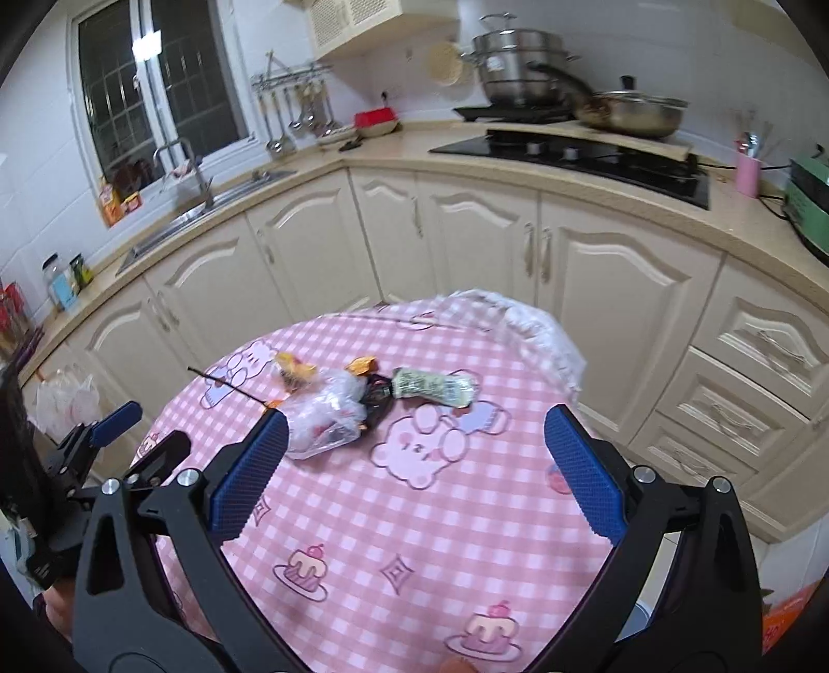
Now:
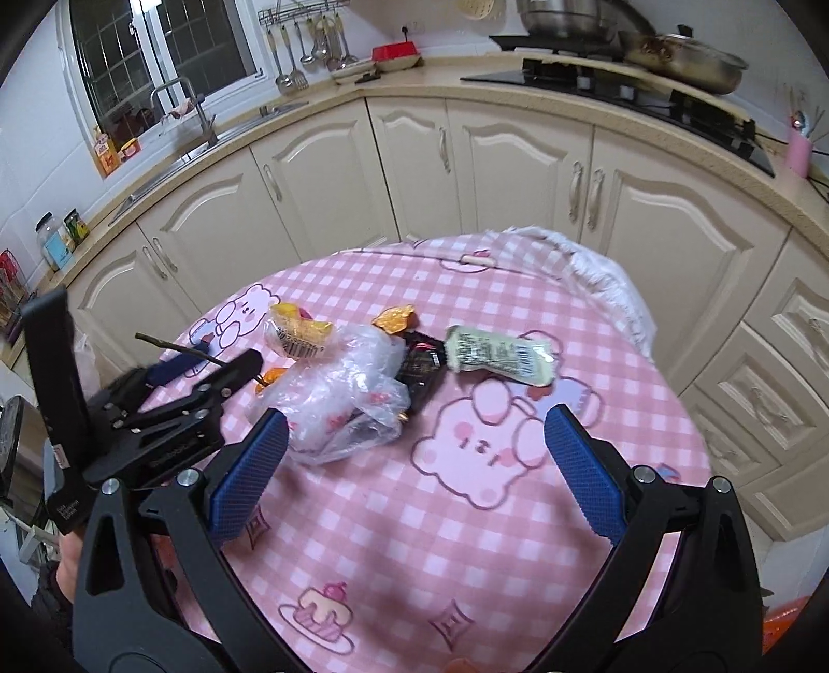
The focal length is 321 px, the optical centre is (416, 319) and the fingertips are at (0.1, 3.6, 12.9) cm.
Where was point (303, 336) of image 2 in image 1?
[297, 374]
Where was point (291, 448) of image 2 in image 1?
[289, 448]
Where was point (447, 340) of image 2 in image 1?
[394, 378]
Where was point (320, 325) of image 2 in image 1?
[308, 367]
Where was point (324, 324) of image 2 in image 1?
[311, 366]
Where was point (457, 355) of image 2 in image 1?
[399, 387]
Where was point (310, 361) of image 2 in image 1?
[302, 391]
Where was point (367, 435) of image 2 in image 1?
[338, 437]
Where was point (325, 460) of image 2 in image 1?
[310, 454]
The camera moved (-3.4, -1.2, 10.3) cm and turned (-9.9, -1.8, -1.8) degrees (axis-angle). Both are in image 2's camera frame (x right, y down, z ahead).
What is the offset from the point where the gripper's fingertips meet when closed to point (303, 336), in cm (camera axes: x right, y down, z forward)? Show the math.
Same point in image 1: (297, 374)
Lens distortion: too large to triangulate
Estimated depth ≈ 18.8 cm
Right of the camera ≈ -7.0 cm
Down from the camera ≈ 1.1 cm
Offset = (right, down, depth) − fingertips = (-7.0, 1.1, 18.8) − (0.1, 3.6, 12.9) = (-7.1, -2.5, 5.9) cm
Would the fingertips close on that exact spot? no
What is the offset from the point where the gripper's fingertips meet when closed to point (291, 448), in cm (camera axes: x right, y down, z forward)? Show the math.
Same point in image 1: (289, 448)
Lens distortion: too large to triangulate
Estimated depth ≈ 17.3 cm
Right of the camera ≈ -7.6 cm
Down from the camera ≈ 7.8 cm
Offset = (right, down, depth) − fingertips = (-7.6, 7.8, 17.3) − (0.1, 3.6, 12.9) = (-7.7, 4.2, 4.4) cm
Would the fingertips close on that exact spot? no
